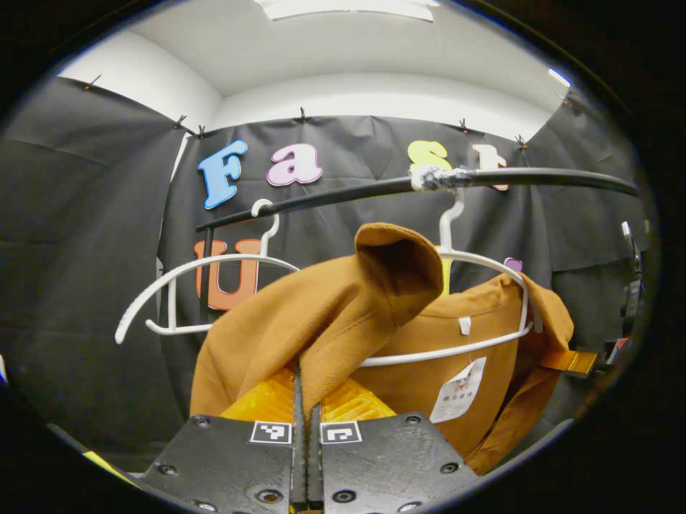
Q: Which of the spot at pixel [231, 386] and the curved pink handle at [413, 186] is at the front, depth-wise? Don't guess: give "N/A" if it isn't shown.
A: N/A
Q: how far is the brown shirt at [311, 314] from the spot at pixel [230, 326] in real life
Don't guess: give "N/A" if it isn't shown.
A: About 6.1 cm.
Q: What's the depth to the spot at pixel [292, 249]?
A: About 73.9 cm.
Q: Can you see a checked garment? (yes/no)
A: No.
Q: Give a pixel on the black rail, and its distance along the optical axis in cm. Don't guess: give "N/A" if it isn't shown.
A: [352, 191], 21.5 cm
